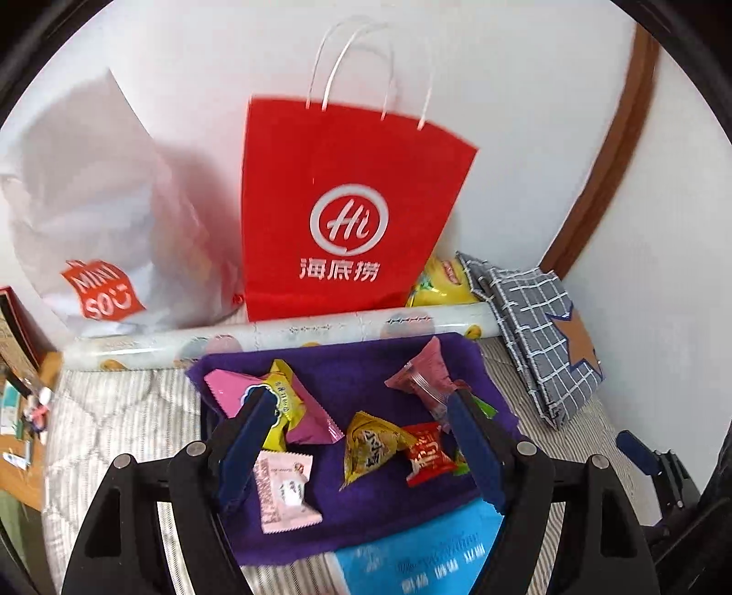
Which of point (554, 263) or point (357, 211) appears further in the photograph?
point (554, 263)

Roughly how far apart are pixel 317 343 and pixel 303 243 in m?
0.111

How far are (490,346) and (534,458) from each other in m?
0.403

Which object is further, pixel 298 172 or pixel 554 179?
pixel 554 179

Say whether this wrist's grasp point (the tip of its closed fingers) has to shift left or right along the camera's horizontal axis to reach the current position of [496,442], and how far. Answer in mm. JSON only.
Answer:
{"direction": "right", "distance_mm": 42}

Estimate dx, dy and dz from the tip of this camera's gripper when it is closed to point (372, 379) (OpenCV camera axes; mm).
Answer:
(14, 39, 202)

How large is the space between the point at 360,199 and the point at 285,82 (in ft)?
0.570

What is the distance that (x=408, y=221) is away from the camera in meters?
0.300

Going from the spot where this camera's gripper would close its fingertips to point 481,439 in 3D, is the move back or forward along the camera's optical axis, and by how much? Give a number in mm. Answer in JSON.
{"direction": "back", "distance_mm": 53}

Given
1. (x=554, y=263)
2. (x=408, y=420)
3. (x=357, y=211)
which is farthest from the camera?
(x=554, y=263)

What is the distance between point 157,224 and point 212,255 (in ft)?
0.338

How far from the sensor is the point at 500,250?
54.5 centimetres

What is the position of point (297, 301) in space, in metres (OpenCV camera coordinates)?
(-0.080, -0.021, 0.347)

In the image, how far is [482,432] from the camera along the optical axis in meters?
0.079

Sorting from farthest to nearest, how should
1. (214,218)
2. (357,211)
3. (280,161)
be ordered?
(214,218) → (357,211) → (280,161)

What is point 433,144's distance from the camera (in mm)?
231

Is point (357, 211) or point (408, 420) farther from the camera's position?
point (408, 420)

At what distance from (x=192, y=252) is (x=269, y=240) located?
88mm

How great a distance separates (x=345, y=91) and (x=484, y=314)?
37.9 centimetres

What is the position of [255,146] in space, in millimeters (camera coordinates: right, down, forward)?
(-91, -149, 199)

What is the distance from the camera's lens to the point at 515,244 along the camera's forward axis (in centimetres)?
54.3

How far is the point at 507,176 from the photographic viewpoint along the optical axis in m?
0.404

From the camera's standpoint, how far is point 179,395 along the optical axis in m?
0.258

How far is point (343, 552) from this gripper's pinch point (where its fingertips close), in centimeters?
13.8

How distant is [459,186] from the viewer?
0.272 m

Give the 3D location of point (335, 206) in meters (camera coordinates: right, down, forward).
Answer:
(-0.026, -0.113, 0.268)

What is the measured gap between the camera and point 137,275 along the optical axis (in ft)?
0.677
